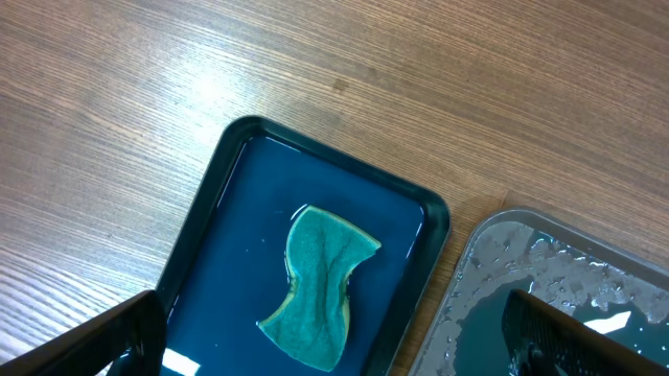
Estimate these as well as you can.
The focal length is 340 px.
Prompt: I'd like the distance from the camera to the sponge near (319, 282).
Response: That's 26.2 cm.

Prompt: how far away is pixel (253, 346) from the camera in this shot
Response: Around 29.0 cm.

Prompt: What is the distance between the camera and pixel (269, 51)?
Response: Estimated at 29.9 cm.

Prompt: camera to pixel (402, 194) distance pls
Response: Roughly 29.7 cm from the viewpoint.

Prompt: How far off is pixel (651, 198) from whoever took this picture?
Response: 30.9 cm from the camera.

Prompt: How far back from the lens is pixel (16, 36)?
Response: It's 29.0 cm away.

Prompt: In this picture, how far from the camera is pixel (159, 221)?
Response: Depth: 29.0 cm.

